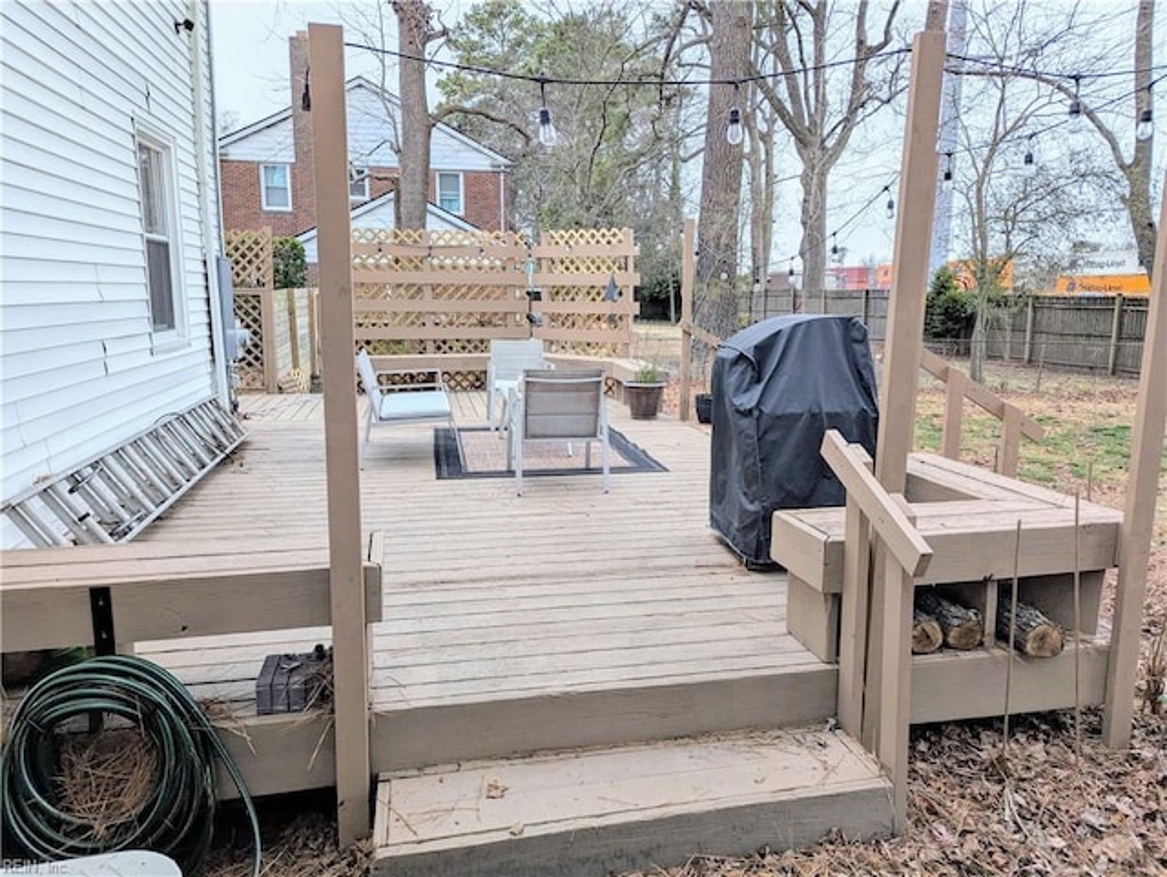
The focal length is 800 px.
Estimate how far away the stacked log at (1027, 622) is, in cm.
249.4
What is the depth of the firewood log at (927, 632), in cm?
246.9
